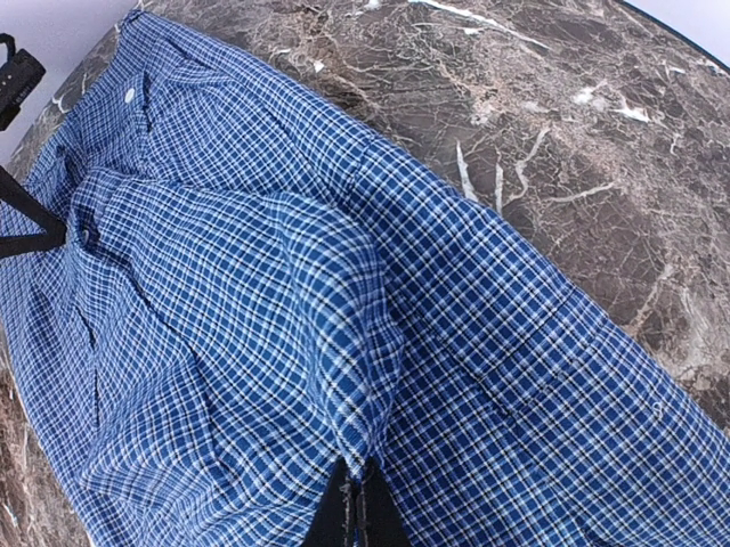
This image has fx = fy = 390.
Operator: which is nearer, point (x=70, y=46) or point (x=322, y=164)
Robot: Point (x=322, y=164)
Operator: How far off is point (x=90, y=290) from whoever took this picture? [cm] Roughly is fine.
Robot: 20 cm
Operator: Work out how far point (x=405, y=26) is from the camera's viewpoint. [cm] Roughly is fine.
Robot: 21 cm
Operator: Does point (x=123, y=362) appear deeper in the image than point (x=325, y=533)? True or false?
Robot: True
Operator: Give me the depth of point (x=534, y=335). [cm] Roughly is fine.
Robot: 13 cm
